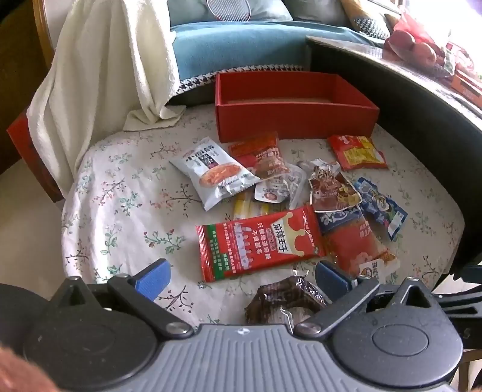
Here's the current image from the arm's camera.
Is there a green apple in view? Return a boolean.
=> False
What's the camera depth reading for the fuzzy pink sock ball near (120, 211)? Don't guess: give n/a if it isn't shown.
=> n/a
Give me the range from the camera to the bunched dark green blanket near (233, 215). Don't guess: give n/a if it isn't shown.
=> n/a
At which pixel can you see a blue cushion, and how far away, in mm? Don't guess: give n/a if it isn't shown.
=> (241, 48), 402mm
